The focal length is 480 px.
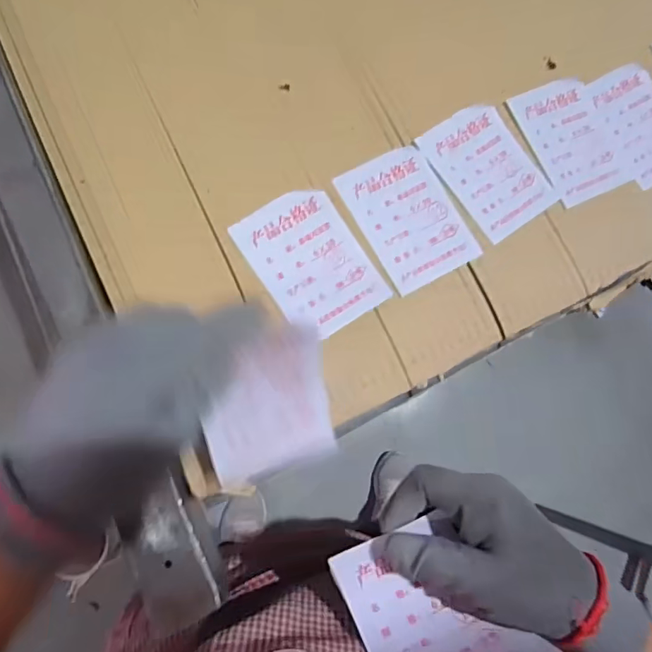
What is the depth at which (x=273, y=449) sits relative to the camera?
30.2 cm

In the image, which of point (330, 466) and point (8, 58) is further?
point (330, 466)

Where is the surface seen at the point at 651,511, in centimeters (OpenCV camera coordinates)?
(92.5, 52.6, 137.7)

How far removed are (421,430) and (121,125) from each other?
1.04m

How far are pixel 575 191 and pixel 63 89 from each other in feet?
1.32

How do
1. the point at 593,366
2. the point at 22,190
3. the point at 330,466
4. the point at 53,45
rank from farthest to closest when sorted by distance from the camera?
the point at 593,366 → the point at 330,466 → the point at 53,45 → the point at 22,190

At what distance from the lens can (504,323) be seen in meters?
0.36

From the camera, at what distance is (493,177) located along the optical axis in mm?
387

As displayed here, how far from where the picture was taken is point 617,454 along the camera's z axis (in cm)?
143.8

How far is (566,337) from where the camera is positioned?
4.834 feet

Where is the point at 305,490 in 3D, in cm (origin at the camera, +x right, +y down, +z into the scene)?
(-4.9, 40.0, 117.7)

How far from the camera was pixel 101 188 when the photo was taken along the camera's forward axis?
342 millimetres

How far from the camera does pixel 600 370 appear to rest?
1424 mm

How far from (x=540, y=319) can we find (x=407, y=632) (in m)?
0.24

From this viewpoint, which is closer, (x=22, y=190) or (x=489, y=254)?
(x=22, y=190)

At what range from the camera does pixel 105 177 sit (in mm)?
344

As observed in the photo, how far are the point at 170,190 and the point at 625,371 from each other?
1.43 metres

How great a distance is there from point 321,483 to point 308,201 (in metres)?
0.95

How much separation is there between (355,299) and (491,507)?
0.530ft

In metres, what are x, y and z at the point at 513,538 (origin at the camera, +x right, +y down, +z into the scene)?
(0.099, 0.113, 0.257)

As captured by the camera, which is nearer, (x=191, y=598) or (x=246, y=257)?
(x=191, y=598)

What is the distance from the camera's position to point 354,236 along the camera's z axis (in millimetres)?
357

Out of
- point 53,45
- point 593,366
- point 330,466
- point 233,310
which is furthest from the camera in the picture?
point 593,366
